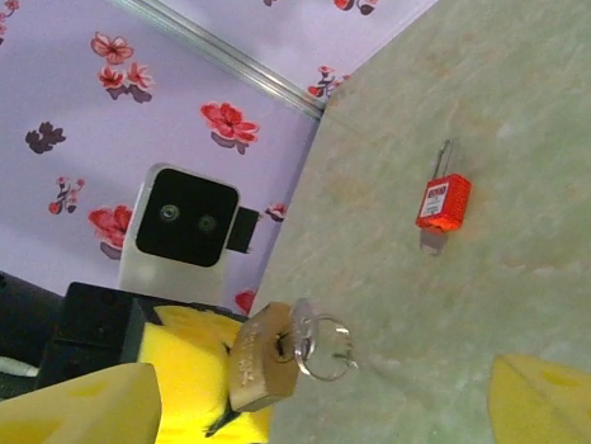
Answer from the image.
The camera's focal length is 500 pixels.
The camera sees the point at (99, 279) at a depth of 79.1 cm.
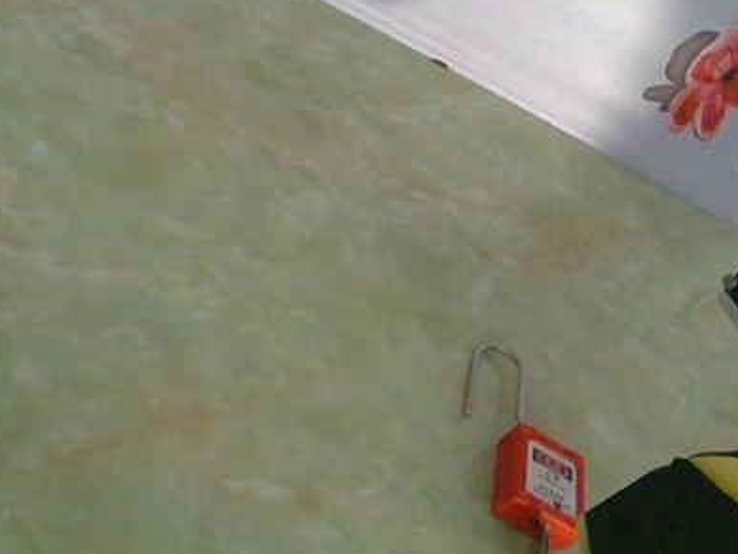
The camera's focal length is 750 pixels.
The camera sees the point at (82, 399) at a depth of 30.1 cm.
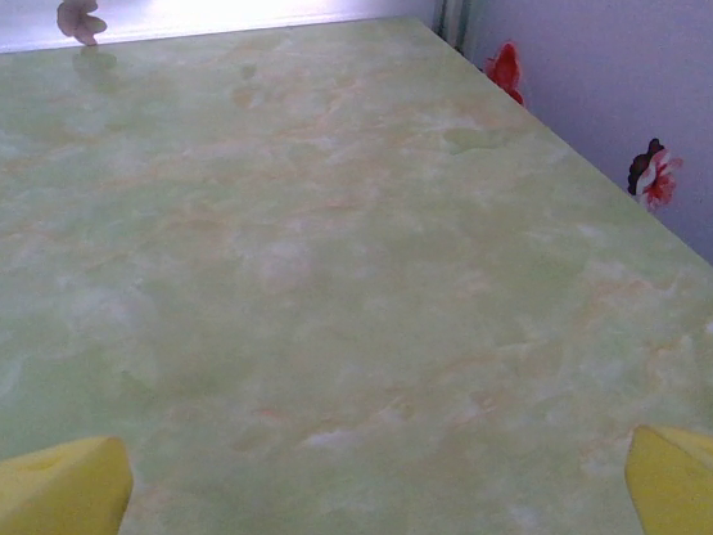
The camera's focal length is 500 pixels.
The camera sees the point at (396, 28) at a depth of 44.1 cm.
